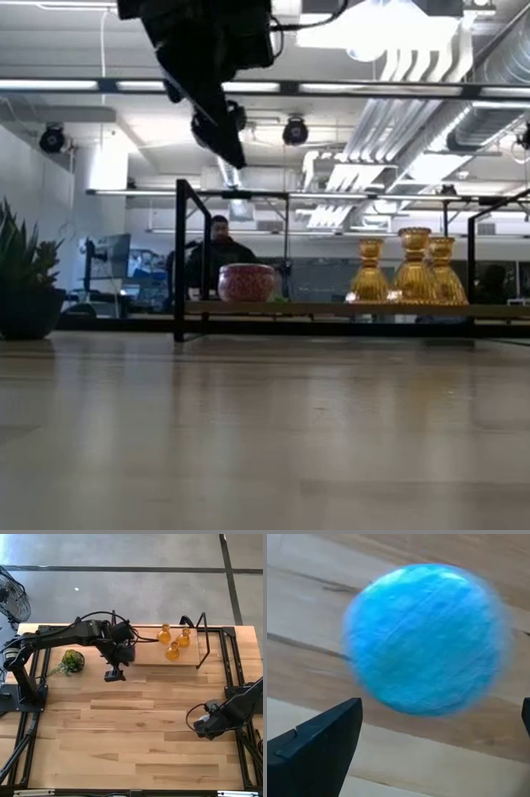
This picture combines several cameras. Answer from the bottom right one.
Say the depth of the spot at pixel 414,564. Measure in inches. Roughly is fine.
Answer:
5 inches from the camera.
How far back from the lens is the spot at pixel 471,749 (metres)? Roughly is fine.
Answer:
I'd say 0.16 metres.
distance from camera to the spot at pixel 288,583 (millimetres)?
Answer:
The camera is 131 millimetres from the spot at pixel 288,583.
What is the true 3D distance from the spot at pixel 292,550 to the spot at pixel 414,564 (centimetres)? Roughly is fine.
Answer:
That's roughly 6 centimetres.
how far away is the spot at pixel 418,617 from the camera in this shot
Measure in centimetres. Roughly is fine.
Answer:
10 centimetres, roughly.
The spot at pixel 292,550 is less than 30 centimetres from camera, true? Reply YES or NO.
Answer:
YES.
